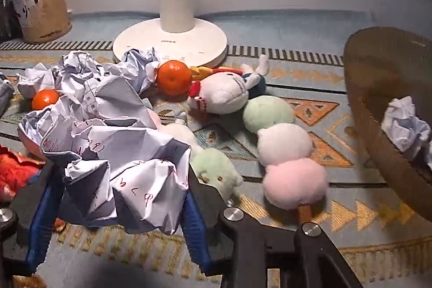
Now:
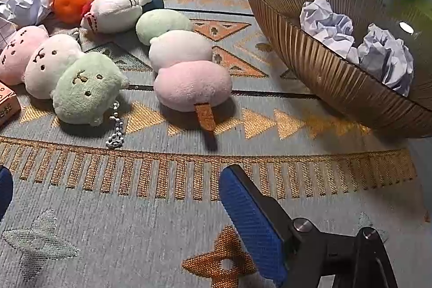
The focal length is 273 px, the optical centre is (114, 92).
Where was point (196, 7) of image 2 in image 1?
[290, 83]
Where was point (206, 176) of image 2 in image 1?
hidden
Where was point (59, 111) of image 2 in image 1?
hidden
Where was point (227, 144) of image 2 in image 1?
hidden
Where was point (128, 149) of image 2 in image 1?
hidden
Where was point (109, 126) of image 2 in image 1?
hidden
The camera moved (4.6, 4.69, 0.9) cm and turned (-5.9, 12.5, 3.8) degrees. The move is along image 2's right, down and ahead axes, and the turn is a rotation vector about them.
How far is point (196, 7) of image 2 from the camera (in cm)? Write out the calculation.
Same point in image 1: (290, 83)
Lens distortion: too large to triangulate
Estimated depth ≈ 29.9 cm
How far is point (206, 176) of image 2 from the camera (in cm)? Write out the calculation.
Same point in image 1: hidden, so can't triangulate
Estimated depth ≈ 15.0 cm
